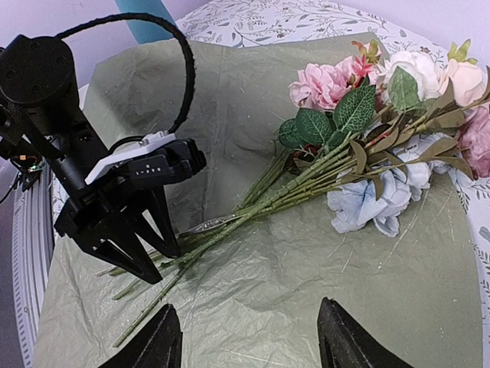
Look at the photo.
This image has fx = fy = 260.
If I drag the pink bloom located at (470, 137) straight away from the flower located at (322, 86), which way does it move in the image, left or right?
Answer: right
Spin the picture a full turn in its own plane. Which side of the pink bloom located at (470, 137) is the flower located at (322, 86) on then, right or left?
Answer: left
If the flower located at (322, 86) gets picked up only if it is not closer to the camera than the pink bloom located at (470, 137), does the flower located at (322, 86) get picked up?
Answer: yes
